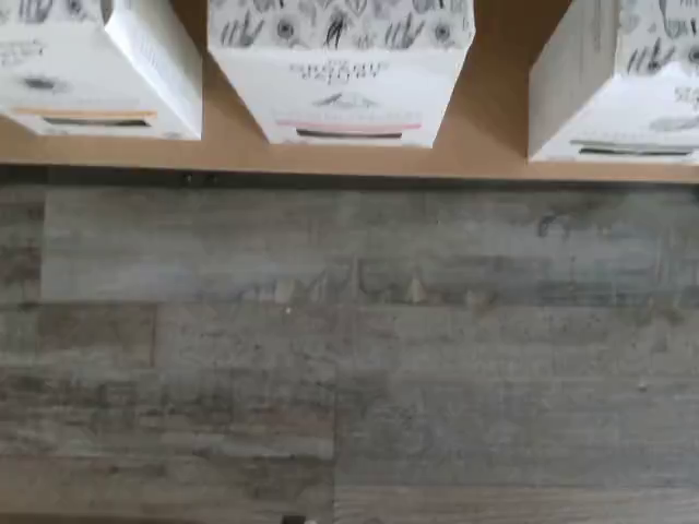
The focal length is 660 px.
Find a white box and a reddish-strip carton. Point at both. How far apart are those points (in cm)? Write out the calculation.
White box: at (622, 109), depth ≈ 34.6 cm
Reddish-strip carton: at (344, 87), depth ≈ 34.8 cm
Difference in the image plane ≈ 14.5 cm
Depth difference = 34.8 - 34.6 = 0.2 cm
Distance = sqrt(difference in the image plane^2 + depth difference^2) = sqrt(14.5^2 + 0.2^2) = 14.5 cm
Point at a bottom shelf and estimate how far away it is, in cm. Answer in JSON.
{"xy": [350, 158], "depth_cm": 48.3}
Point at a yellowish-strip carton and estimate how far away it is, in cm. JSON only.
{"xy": [98, 76], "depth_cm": 36.3}
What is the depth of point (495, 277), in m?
0.545
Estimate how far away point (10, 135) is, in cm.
48.6
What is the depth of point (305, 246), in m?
0.550
